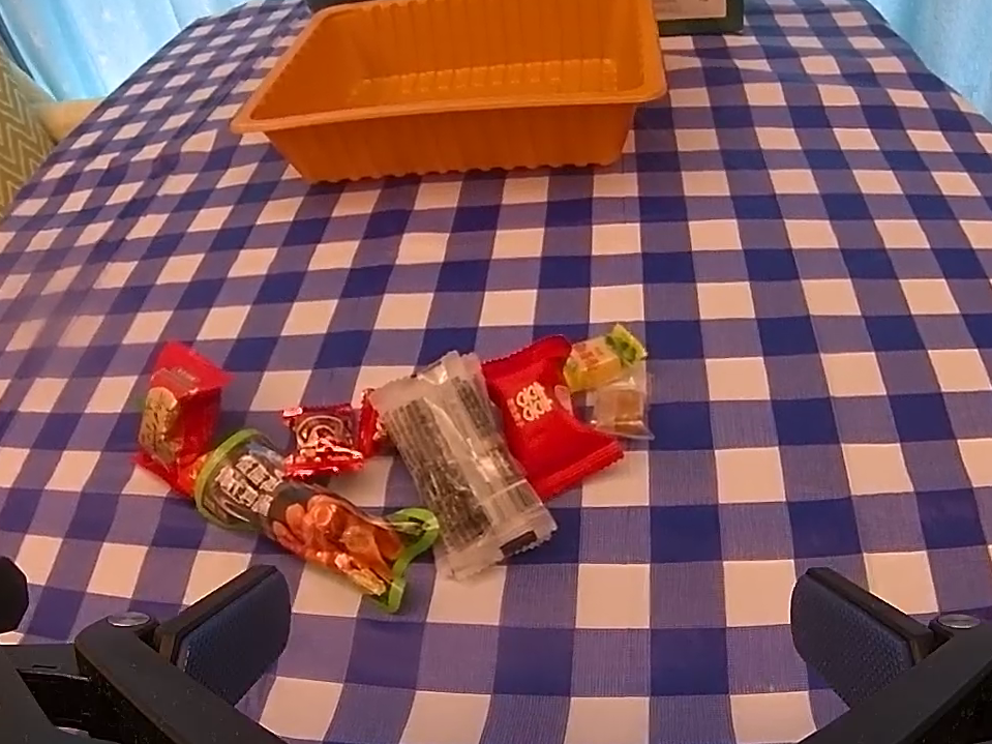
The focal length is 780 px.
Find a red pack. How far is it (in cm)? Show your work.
Position in the image: (557, 449)
Edge pixels: (519, 351), (581, 480)
Apparent span = √((581 − 519)² + (480 − 351)²) = 143 px
Physical span ≈ 6.2 cm
Depth = focal length × physical span ÷ apparent span = 780 × 6.2 ÷ 143 = 33.8 cm
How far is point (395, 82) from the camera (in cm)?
60.0
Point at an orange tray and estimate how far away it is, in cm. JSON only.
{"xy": [540, 70], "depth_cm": 58.4}
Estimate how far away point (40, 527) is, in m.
0.334
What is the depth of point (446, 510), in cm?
29.9
